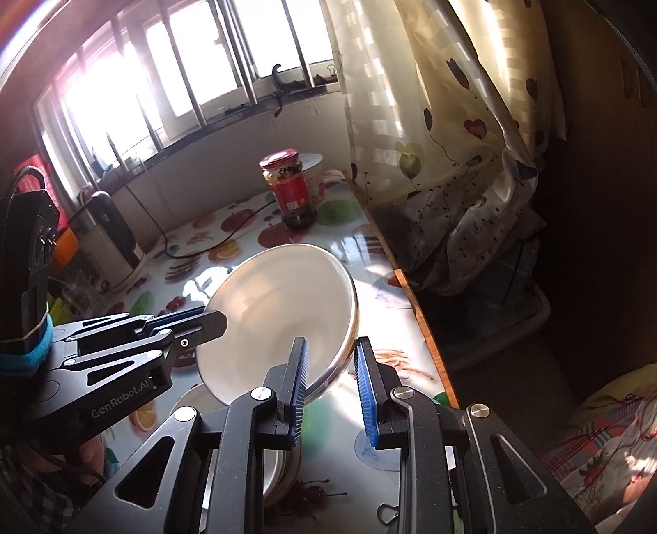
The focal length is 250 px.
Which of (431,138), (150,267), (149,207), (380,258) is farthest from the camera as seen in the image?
(149,207)

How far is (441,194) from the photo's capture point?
1.439 feet

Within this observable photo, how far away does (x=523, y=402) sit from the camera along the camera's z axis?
458 millimetres

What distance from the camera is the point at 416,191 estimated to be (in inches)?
18.40

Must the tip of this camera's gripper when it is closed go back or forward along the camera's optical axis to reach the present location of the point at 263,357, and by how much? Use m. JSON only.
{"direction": "forward", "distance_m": 0.034}

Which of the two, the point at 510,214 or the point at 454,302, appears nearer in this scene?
the point at 510,214

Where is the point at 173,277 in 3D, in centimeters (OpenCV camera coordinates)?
(-31.4, -0.1, 44.6)

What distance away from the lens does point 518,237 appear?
1.697 feet

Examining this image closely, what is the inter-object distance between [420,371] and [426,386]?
17 mm

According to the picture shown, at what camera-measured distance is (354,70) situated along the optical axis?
36.6 centimetres

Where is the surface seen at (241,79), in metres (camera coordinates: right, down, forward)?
(-0.205, -0.471, 0.434)

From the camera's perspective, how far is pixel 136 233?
2.007ft

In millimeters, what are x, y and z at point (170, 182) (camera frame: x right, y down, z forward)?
(-433, -262, 557)

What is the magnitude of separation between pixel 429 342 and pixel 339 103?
0.566m

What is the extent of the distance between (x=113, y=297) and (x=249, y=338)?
22.79 inches

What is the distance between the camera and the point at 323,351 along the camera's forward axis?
0.487 ft

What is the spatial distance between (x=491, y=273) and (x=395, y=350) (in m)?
0.433

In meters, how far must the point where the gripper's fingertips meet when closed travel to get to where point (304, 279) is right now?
0.055

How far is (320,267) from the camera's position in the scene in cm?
16.0

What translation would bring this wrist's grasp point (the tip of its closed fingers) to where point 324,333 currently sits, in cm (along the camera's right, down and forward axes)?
(-0.3, -0.2, 2.6)

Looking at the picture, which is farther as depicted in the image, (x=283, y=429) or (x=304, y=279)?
(x=304, y=279)

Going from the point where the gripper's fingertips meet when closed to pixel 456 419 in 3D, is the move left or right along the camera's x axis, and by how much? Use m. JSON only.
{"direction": "right", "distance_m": 0.041}

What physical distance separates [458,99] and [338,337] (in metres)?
0.522

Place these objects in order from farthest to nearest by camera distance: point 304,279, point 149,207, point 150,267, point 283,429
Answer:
point 149,207, point 150,267, point 304,279, point 283,429

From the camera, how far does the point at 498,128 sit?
13.00 inches

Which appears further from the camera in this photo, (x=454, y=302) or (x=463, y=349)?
(x=454, y=302)

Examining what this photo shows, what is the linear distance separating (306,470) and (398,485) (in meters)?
0.083
